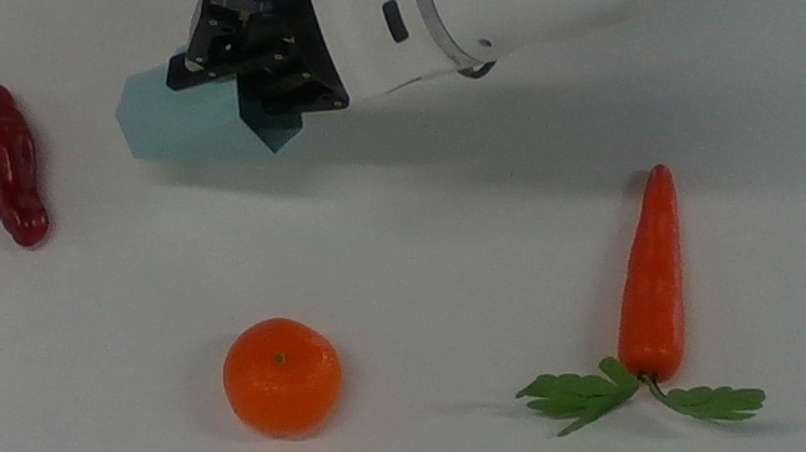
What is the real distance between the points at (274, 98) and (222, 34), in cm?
5.4
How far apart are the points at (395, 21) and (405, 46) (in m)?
0.01
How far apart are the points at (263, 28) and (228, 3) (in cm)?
2.5
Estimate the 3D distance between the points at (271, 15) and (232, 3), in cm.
2.4
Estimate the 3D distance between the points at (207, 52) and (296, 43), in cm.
7.3
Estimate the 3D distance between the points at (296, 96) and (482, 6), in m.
0.19
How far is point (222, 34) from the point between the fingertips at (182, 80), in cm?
5.9
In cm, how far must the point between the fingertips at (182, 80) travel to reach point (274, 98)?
6.5
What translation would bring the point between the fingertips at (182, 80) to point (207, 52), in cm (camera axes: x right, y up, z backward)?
2.2, 0.6, 6.3
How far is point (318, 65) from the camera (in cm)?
75.1
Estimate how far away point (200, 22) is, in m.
0.77
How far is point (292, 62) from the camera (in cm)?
79.9
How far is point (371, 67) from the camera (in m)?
0.67
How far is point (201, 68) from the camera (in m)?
0.82
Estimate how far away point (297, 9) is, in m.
0.74
